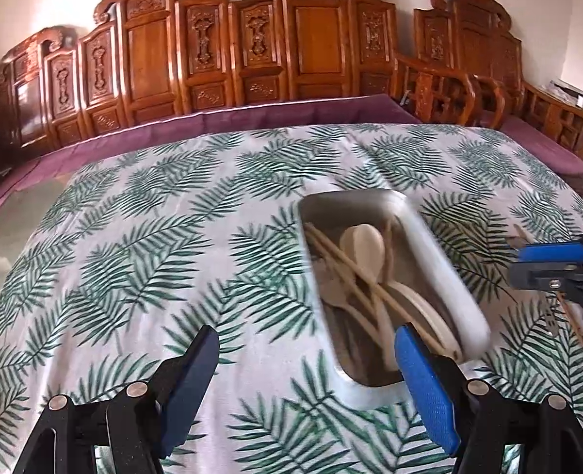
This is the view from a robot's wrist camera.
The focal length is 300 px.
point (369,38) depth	41.0 inches
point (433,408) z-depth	2.9 inches
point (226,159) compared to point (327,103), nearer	point (226,159)
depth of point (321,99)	44.4 inches
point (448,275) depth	9.2 inches
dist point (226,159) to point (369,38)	39.3 inches
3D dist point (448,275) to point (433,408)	7.3 inches
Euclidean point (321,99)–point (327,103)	3.0 inches
